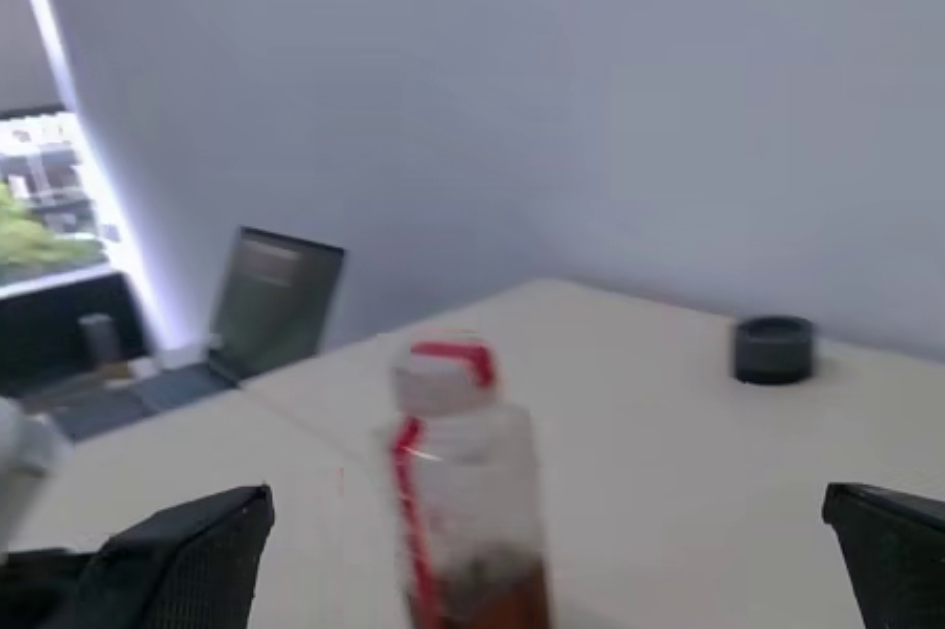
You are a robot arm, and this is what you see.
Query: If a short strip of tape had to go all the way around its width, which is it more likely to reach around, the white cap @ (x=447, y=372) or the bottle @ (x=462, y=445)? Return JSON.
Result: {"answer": "the white cap"}
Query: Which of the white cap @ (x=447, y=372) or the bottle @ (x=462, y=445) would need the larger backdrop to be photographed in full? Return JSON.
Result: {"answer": "the bottle"}
